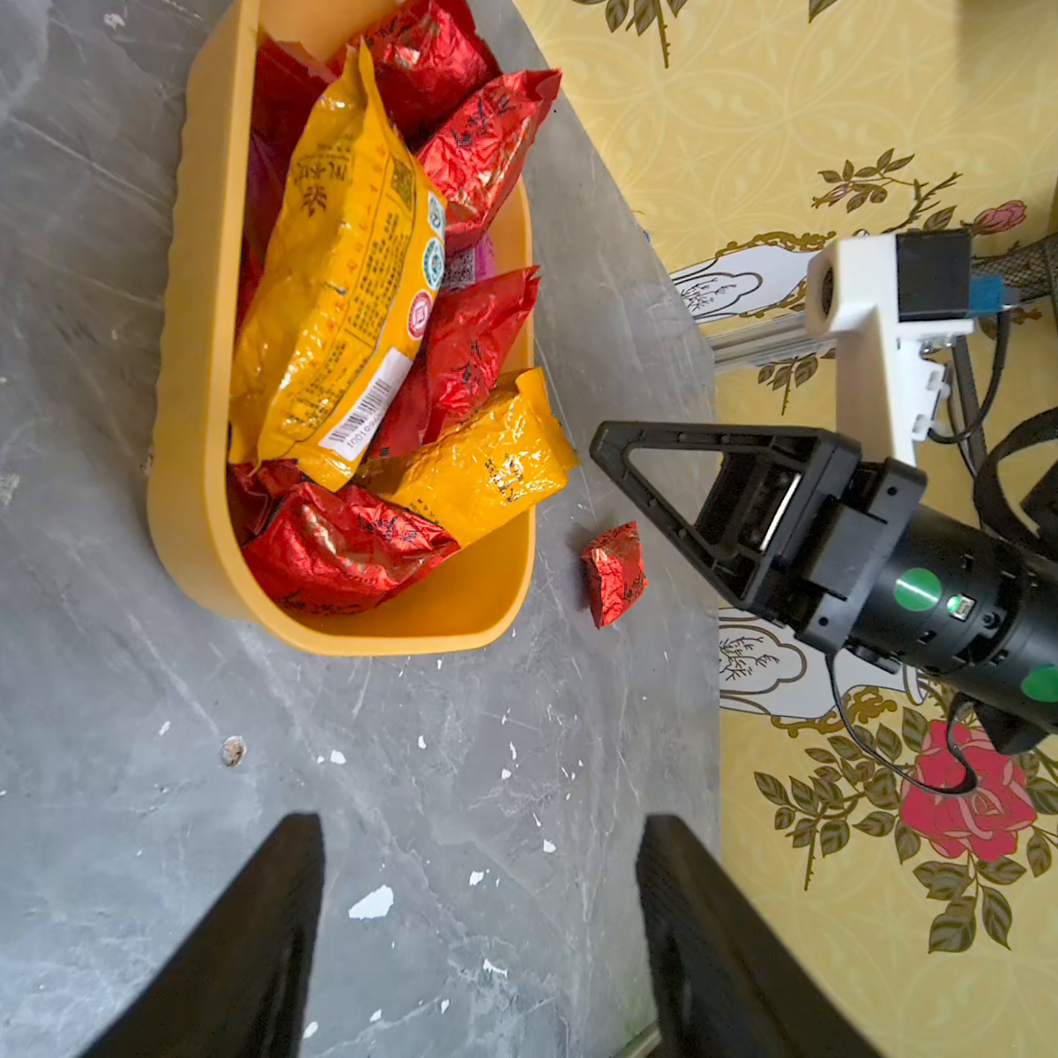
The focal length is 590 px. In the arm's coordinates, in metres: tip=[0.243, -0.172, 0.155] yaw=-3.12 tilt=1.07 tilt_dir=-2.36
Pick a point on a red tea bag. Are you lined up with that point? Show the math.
Red tea bag: pixel (470, 160)
Spot straight below the gripper: (84, 742)
Gap right in the picture ≈ 0.086 m
Gap up in the picture ≈ 0.206 m
Picture right, in the arm's axes = (cos(yaw), sin(yaw)) = (cos(-3.12), sin(-3.12)) = (-1.000, -0.022)
Picture up, in the arm's axes = (-sin(yaw), cos(yaw)) = (0.022, -1.000)
Move = gap right × picture right + gap up × picture up = 0.086 × (-1.000, -0.022) + 0.206 × (0.022, -1.000) = (-0.081, -0.208) m
Target = tip + move = (0.243, -0.172) + (-0.081, -0.208) = (0.162, -0.380) m
Length of the move = √((-0.081)² + (-0.208)²) = 0.223 m
Lined up (within 0.02 m)? 0.223 ≥ 0.02, so no
